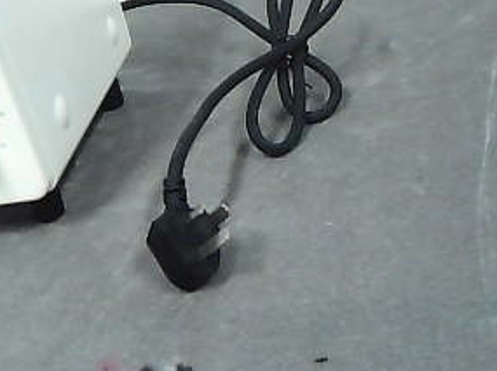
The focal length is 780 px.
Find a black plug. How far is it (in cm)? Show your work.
Position in the image: (187, 237)
Opposite edges: (187, 206), (187, 290)
Span in the image = 290 − 206 = 84 px
Physical span ≈ 3.8 cm
Depth = focal length × physical span / span in the image = 780 × 3.8 / 84 = 35.3 cm
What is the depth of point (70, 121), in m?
0.443
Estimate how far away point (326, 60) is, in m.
0.535
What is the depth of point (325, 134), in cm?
45.1
